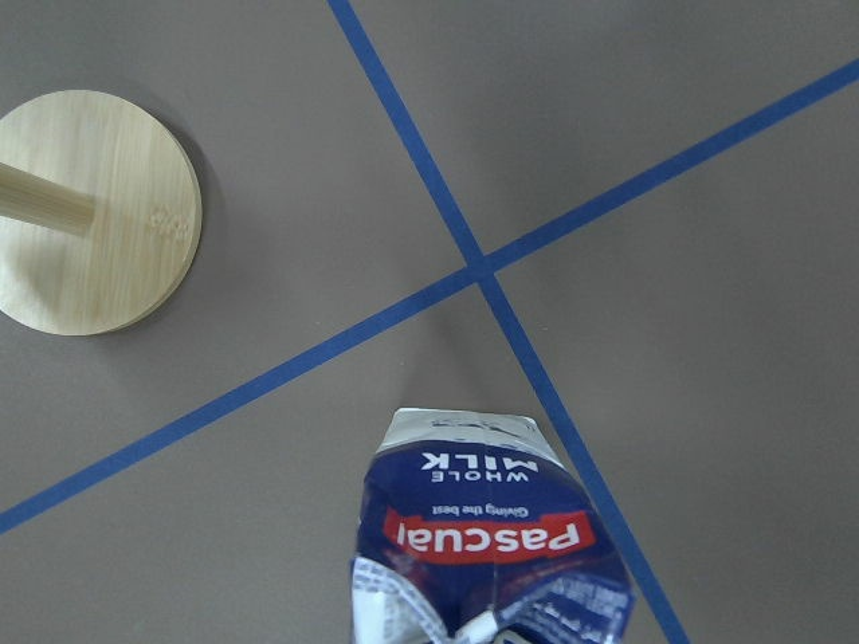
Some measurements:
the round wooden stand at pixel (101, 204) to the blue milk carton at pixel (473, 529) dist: 26 centimeters
